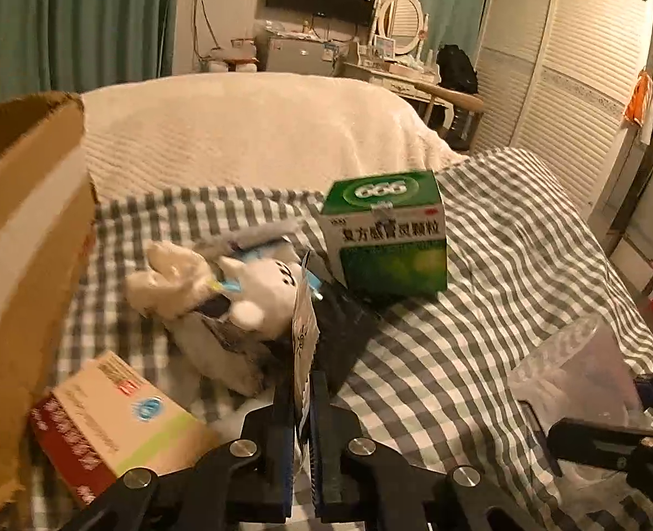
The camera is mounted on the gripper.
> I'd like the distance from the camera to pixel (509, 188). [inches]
14.2 inches
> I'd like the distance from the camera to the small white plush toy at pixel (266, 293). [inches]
7.1 inches
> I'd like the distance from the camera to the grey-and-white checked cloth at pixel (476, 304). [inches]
10.3 inches
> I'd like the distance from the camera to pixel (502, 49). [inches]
73.4 inches
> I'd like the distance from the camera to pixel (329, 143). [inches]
17.7 inches
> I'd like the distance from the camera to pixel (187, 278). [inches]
8.1 inches
